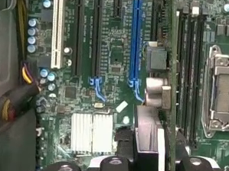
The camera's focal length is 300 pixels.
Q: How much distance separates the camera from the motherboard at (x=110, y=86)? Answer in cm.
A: 32.8 cm
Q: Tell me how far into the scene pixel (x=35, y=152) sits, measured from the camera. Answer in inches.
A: 13.4 in
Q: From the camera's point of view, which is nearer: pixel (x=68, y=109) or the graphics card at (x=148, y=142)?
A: The graphics card at (x=148, y=142)
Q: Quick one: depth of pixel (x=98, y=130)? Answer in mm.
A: 332 mm
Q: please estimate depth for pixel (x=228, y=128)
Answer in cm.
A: 33.1 cm
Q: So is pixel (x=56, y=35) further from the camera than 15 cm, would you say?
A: Yes
